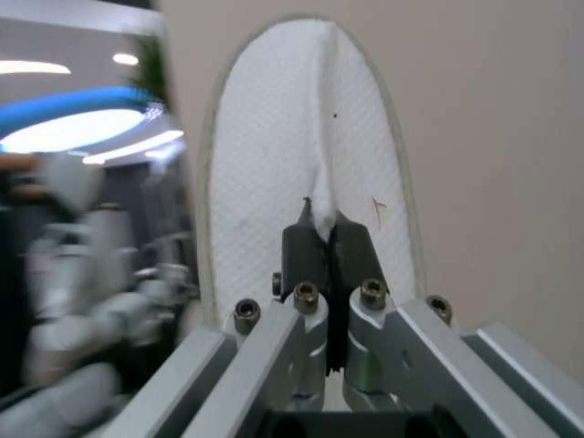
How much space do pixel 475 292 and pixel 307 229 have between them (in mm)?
784

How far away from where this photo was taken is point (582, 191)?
0.567 metres

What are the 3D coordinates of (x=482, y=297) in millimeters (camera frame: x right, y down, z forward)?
(476, 147, 738)

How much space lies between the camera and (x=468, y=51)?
66.9 cm

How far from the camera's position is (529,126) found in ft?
2.001

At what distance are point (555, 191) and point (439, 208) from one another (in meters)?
0.236

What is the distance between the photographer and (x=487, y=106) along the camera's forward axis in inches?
26.00

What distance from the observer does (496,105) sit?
64.7 cm

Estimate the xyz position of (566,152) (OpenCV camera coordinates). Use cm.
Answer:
(53.6, -9.9, 57.6)

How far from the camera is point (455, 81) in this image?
70.1 centimetres

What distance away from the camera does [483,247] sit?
2.354ft

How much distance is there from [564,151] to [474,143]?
0.528 feet

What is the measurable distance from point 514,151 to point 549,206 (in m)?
0.107

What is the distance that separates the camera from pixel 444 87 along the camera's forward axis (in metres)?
0.723

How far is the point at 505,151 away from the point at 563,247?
0.184m

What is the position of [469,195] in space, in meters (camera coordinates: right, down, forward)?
(0.434, -0.045, 0.721)

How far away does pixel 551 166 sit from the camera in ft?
1.950

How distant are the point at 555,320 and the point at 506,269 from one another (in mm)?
115

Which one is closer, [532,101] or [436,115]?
[532,101]

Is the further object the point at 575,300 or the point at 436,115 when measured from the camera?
the point at 436,115
